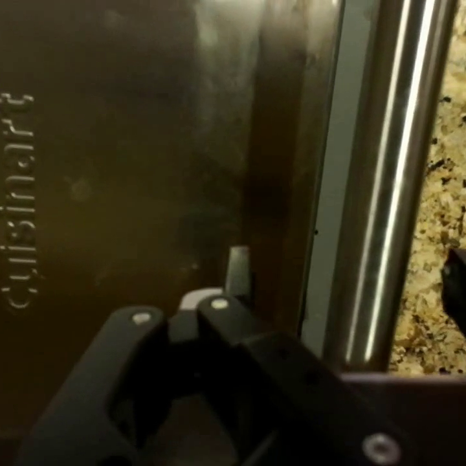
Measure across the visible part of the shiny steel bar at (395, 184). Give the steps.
True span ≈ 1.8 cm
Endpoints: (349, 175), (421, 189)
Span in the image = sqrt((421 - 349)^2 + (189 - 175)^2) = 73 px
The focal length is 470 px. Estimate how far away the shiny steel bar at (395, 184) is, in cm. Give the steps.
Depth = focal length * true span / span in the image = 470 * 1.8 / 73 = 11.6 cm
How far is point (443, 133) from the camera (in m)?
0.317
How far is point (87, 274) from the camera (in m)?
0.176
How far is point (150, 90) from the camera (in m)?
0.161
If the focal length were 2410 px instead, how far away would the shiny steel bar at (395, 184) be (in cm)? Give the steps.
Depth = focal length * true span / span in the image = 2410 * 1.8 / 73 = 59.4 cm
